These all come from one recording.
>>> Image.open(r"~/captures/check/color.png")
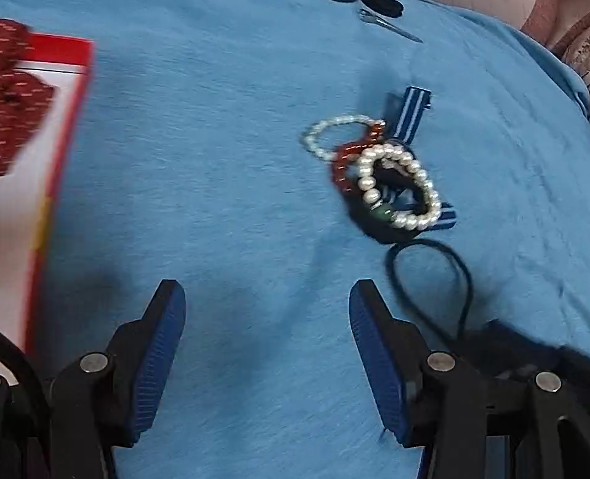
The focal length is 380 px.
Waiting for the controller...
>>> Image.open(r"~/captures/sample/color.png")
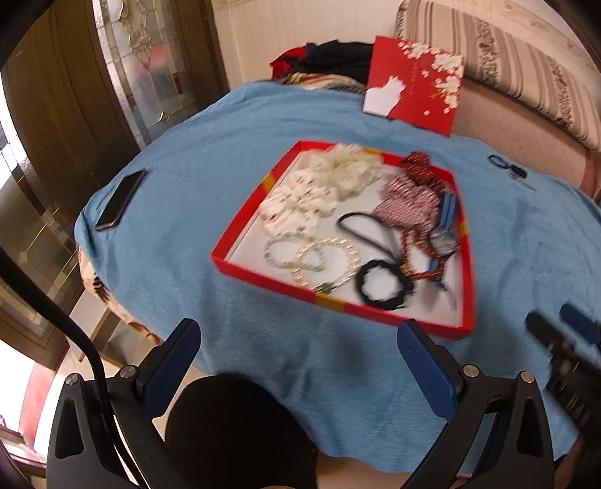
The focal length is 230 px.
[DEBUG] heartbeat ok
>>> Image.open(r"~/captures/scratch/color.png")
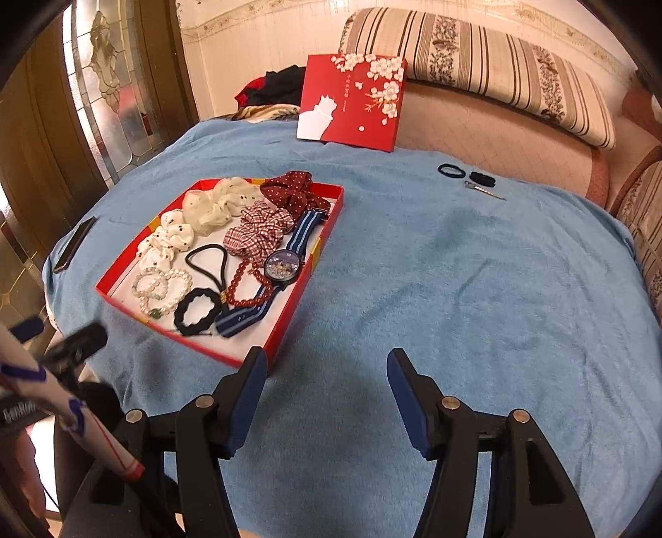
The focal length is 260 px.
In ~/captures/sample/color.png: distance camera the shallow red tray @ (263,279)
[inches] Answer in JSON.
{"value_in": 8.6}
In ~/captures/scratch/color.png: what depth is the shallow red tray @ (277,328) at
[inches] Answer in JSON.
{"value_in": 8.2}
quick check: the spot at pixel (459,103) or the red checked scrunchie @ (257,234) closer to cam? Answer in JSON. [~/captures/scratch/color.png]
{"value": "red checked scrunchie @ (257,234)"}
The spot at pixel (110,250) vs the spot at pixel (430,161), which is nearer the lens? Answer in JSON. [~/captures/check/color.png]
{"value": "spot at pixel (110,250)"}
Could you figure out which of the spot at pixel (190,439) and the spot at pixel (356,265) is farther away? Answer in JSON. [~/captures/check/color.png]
{"value": "spot at pixel (356,265)"}
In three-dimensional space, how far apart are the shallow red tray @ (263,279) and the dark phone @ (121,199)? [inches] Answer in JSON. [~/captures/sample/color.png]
{"value_in": 14.4}
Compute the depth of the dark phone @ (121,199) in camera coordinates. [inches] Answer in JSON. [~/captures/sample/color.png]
{"value_in": 14.0}
